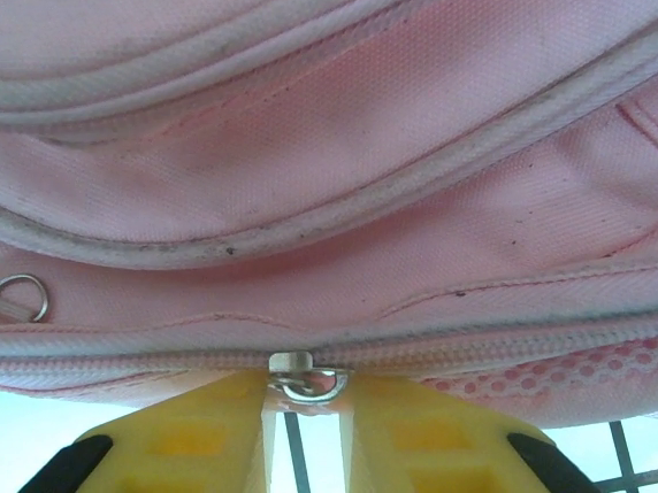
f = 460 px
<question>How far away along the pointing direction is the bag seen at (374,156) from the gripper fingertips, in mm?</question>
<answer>5 mm</answer>
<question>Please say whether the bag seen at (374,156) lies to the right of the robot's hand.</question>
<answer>yes</answer>
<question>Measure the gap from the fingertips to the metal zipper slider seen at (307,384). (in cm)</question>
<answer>1.1 cm</answer>
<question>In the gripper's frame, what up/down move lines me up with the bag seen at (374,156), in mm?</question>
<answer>up by 48 mm</answer>
